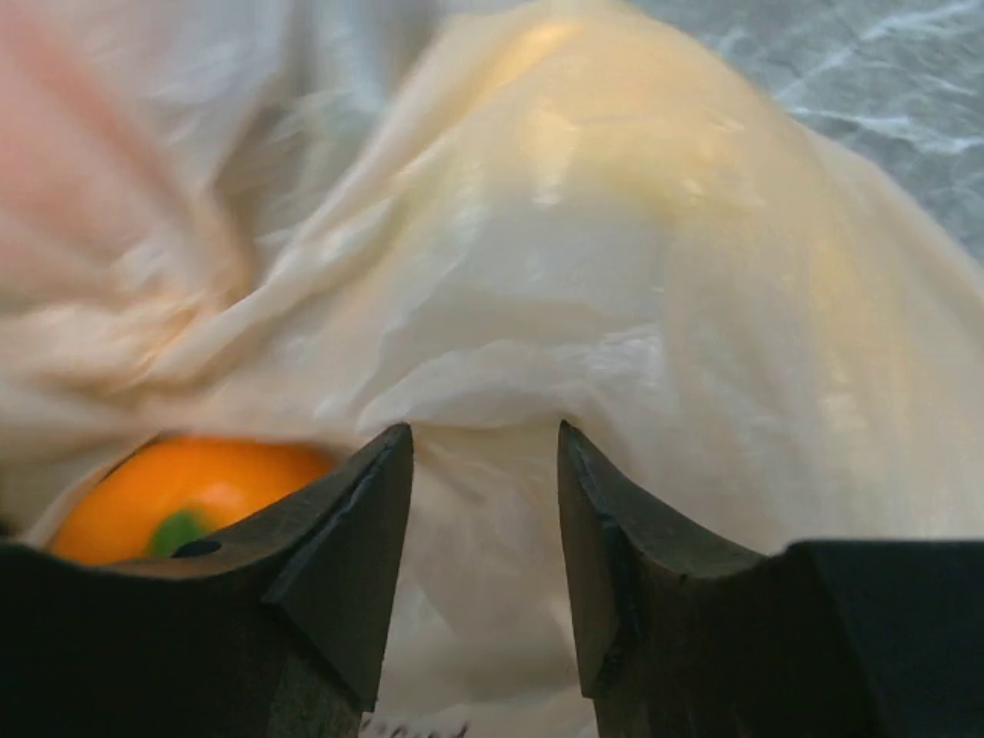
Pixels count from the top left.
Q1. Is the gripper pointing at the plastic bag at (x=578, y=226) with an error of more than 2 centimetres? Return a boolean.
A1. true

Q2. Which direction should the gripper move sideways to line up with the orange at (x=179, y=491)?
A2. left

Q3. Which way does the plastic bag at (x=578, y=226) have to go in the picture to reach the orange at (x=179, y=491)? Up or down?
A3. down

